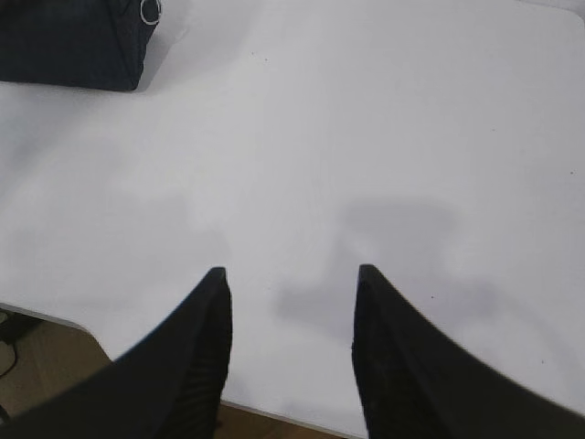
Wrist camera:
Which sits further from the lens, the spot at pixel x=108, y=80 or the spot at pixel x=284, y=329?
The spot at pixel x=108, y=80.
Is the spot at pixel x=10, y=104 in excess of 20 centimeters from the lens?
Yes.
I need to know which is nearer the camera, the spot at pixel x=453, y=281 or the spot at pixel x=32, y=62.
The spot at pixel x=453, y=281.
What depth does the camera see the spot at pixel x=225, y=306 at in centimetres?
10.7 centimeters.
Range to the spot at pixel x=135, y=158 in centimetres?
43.8 centimeters.
